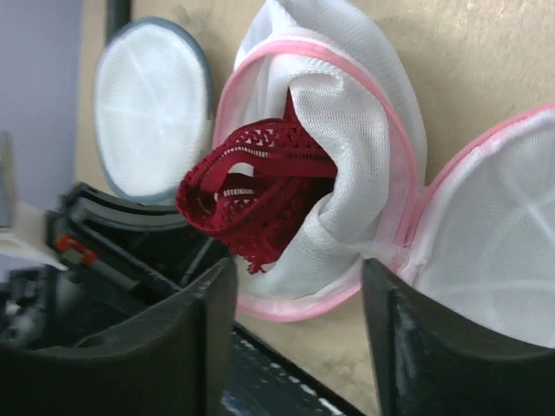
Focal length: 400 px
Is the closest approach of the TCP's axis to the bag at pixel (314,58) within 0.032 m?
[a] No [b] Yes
[a] No
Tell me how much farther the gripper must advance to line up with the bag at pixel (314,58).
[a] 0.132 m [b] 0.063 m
[b] 0.063 m
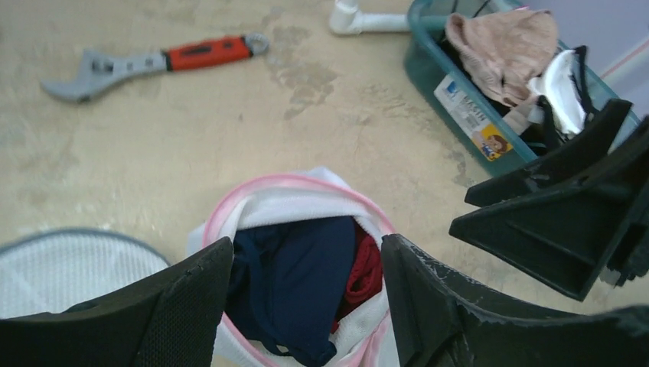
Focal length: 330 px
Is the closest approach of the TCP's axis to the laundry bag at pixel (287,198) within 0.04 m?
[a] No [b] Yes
[a] No
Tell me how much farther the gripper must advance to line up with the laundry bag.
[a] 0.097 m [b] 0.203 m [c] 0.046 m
[a] 0.097 m
